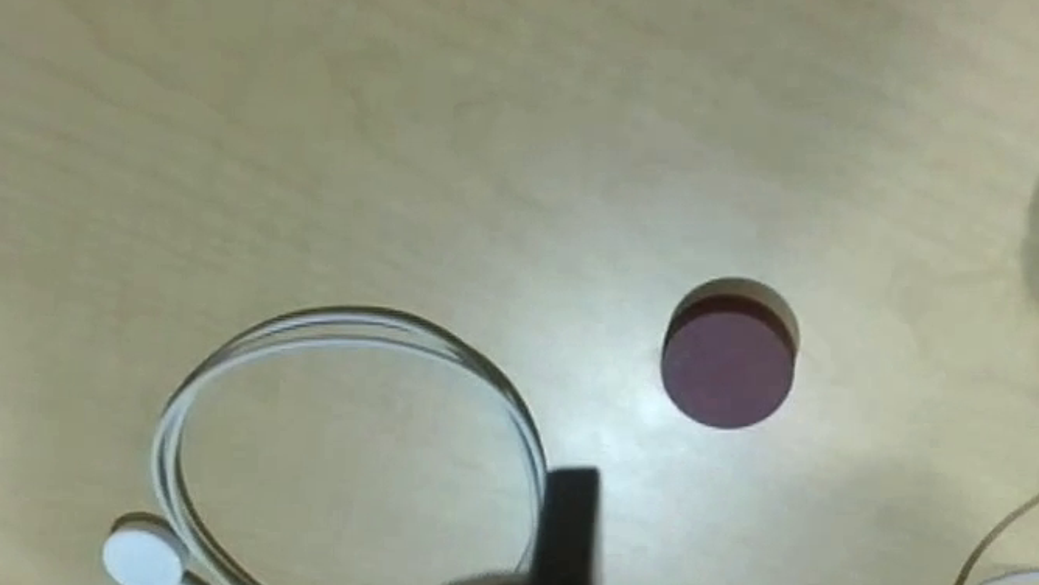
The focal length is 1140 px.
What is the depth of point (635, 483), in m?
0.375
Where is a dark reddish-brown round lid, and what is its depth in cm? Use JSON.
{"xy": [728, 346], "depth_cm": 33.7}
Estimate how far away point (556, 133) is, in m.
0.324
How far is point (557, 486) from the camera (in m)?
0.150
